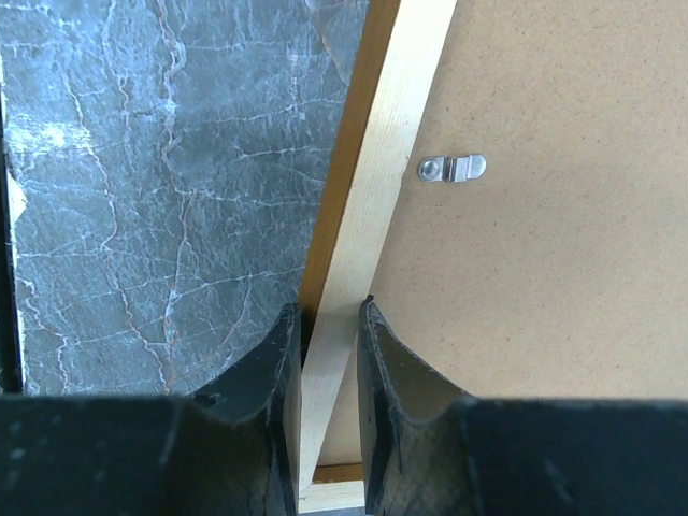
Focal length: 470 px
Give the range difference of the spot at (x=574, y=337) relative to the spot at (x=458, y=178).
1) 0.027 m
2) 0.098 m
3) 0.052 m
4) 0.186 m

3

Give the range difference of the spot at (x=593, y=151) relative to the spot at (x=46, y=47).
1) 0.109 m
2) 0.230 m
3) 0.051 m
4) 0.024 m

3

Let me check the distance from the spot at (x=168, y=149) to the spot at (x=458, y=178).
1) 0.012 m
2) 0.085 m
3) 0.045 m
4) 0.024 m

2

